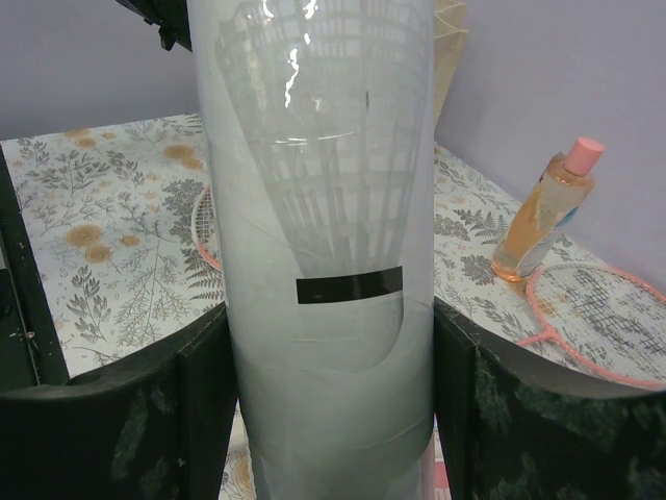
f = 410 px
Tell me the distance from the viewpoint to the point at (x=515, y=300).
Close to 0.544 m.
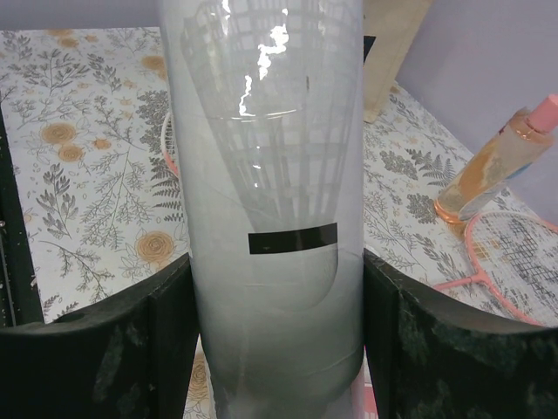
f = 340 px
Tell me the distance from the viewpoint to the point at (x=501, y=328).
Close to 0.062 m.
